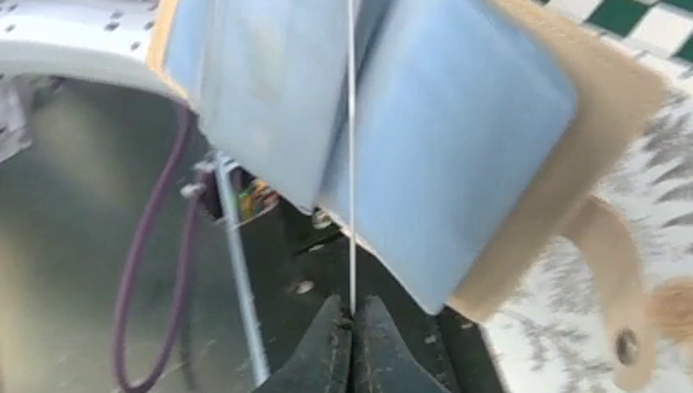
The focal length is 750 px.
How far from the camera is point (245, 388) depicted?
20.79 inches

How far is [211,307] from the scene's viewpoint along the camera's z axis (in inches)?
22.65

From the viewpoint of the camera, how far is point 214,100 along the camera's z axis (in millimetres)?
251

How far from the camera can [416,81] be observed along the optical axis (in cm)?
20.4

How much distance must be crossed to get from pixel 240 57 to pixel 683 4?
413 millimetres

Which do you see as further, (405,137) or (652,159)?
(652,159)

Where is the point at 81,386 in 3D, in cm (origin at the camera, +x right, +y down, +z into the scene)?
(-21.1, 15.2, 59.2)

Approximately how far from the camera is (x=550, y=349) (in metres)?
0.454

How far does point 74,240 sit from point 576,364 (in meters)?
0.454

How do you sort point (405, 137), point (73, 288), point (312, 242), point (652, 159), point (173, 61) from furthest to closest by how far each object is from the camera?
point (73, 288), point (312, 242), point (652, 159), point (173, 61), point (405, 137)

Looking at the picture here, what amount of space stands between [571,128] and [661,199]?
0.310 m

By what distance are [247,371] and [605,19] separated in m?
0.369

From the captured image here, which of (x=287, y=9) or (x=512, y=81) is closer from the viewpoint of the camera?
(x=512, y=81)

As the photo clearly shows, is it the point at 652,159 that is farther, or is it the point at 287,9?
the point at 652,159

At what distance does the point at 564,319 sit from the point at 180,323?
0.962 ft

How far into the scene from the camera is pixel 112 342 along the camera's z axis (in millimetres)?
600

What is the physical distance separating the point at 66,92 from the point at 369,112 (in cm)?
66.1

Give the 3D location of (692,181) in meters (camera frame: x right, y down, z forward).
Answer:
(0.219, -0.009, 0.467)

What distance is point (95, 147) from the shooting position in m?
0.731

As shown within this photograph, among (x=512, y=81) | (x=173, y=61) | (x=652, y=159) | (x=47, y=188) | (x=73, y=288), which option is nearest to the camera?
(x=512, y=81)

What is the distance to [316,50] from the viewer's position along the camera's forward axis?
0.217 m

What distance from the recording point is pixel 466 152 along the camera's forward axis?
0.682 ft

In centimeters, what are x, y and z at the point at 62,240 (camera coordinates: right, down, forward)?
(-26.0, 4.1, 68.5)
